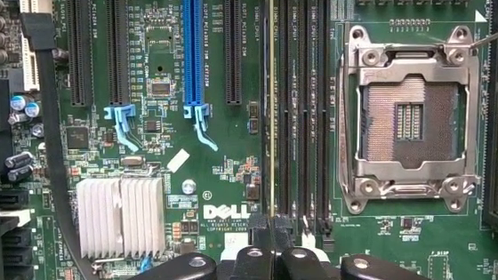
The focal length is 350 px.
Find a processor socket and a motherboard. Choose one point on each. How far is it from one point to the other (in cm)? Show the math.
Processor socket: at (408, 148), depth ~ 19.0 cm
Motherboard: at (339, 134), depth ~ 19.1 cm
Difference across the image ~ 3.9 cm
Depth difference = 19.1 - 19.0 = 0.1 cm
Total distance = sqrt(difference across the image**2 + depth difference**2) = sqrt(3.9**2 + 0.1**2) = 3.9 cm
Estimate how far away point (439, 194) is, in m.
0.19
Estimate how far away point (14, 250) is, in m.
0.19
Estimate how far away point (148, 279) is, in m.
0.09
